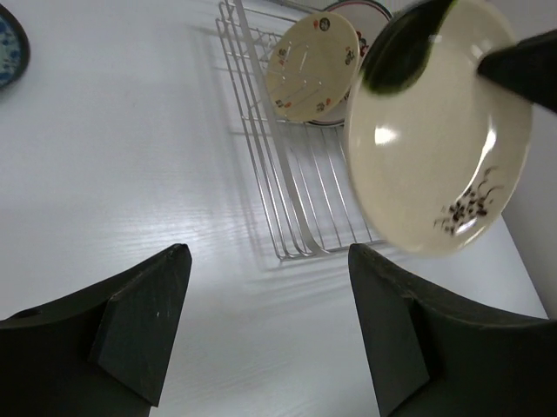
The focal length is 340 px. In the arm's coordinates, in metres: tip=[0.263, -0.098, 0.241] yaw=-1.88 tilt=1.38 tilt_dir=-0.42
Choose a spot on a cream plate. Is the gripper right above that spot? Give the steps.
Cream plate: at (438, 139)
Going straight down, the gripper lands at: (164, 323)
Error right in the image ≈ 0.105 m
Error up in the image ≈ 0.082 m
Image right, in the arm's axes = (cos(yaw), sin(yaw)) = (cos(-1.88), sin(-1.88)) = (-0.304, -0.953)
Image up, in the arm's axes = (-sin(yaw), cos(yaw)) = (0.953, -0.304)
Move = error right * image right + error up * image up = 0.105 * (-0.304, -0.953) + 0.082 * (0.953, -0.304) = (0.046, -0.125) m
Target = tip + move = (0.263, -0.098) + (0.046, -0.125) = (0.309, -0.223) m
Length of the move = sqrt(0.046^2 + (-0.125)^2) = 0.133 m
Lined up (within 0.02 m)? 0.133 >= 0.02, so no
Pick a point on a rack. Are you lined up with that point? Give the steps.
Rack: at (308, 182)
Going straight down, the gripper lands at: (164, 323)
Error right in the image ≈ 0.175 m
Error up in the image ≈ 0.209 m
Image right, in the arm's axes = (cos(yaw), sin(yaw)) = (cos(-1.88), sin(-1.88)) = (-0.304, -0.953)
Image up, in the arm's axes = (-sin(yaw), cos(yaw)) = (0.953, -0.304)
Move = error right * image right + error up * image up = 0.175 * (-0.304, -0.953) + 0.209 * (0.953, -0.304) = (0.146, -0.230) m
Target = tip + move = (0.263, -0.098) + (0.146, -0.230) = (0.409, -0.328) m
Length of the move = sqrt(0.146^2 + (-0.230)^2) = 0.272 m
Lined up (within 0.02 m)? 0.272 >= 0.02, so no
